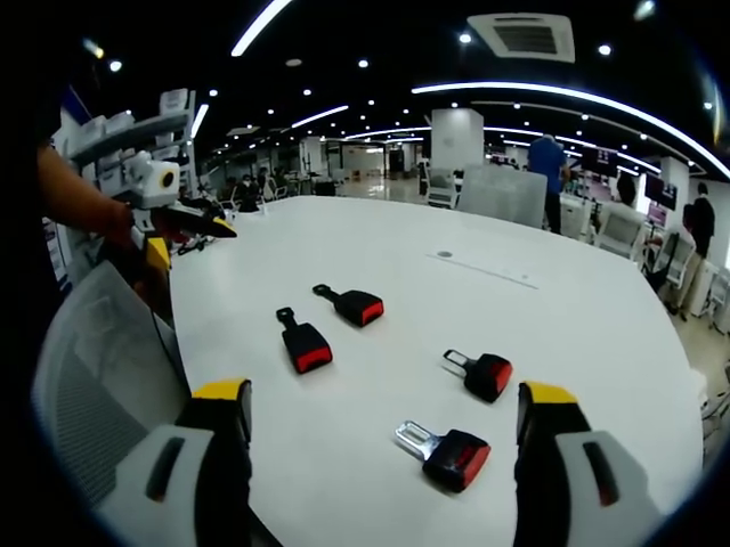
**For this image, determine the depth of the spot at pixel x=207, y=318.**
approximately 0.375 metres

**Is the spot at pixel x=226, y=319 or is the spot at pixel x=428, y=117 the farther one from the camera?**
the spot at pixel x=428, y=117

**Does the spot at pixel x=436, y=364 sit beyond the 0.67 metres mark from the camera?**
no

